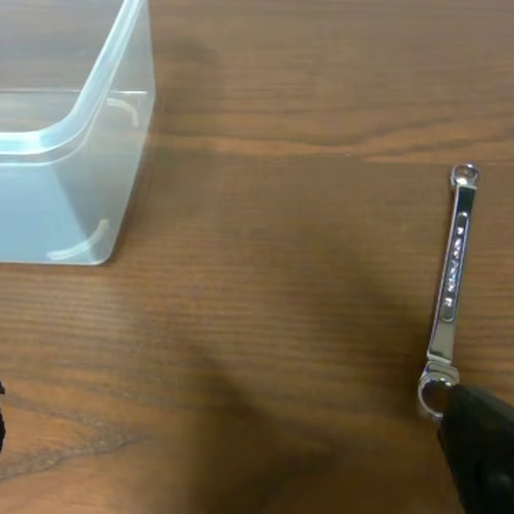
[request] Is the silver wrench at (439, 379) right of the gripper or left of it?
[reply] right
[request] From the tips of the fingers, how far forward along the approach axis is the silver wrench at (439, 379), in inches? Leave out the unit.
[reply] 3.8
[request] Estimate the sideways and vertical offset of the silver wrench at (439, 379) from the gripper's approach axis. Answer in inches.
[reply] right: 4.0; down: 2.6
